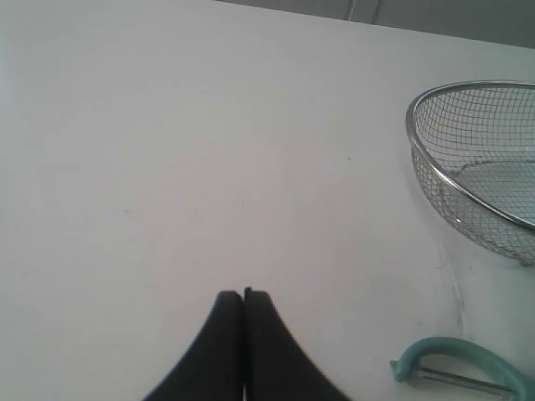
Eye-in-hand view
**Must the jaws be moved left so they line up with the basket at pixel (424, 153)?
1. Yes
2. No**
2. No

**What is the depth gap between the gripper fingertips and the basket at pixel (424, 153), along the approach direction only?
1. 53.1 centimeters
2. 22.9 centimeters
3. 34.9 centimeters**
2. 22.9 centimeters

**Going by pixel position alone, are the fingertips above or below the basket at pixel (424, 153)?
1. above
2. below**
2. below

